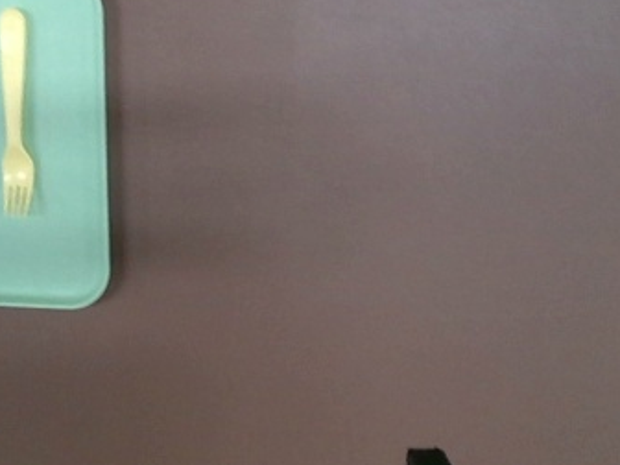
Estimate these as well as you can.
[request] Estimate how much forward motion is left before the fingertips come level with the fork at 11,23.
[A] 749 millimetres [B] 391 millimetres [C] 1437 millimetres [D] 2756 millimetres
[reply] B
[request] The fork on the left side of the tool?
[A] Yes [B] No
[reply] A
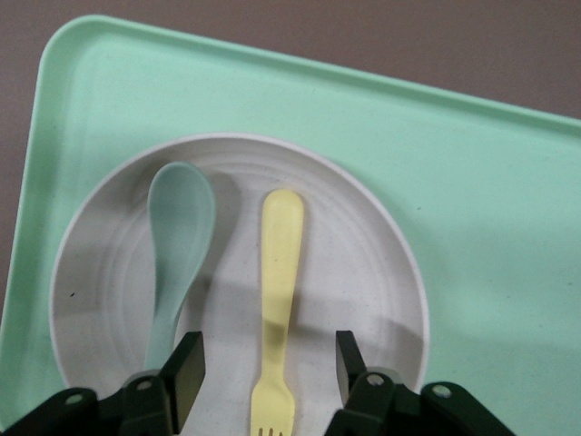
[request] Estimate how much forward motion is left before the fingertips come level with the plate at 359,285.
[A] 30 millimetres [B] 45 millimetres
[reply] A
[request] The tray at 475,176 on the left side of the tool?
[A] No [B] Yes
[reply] A
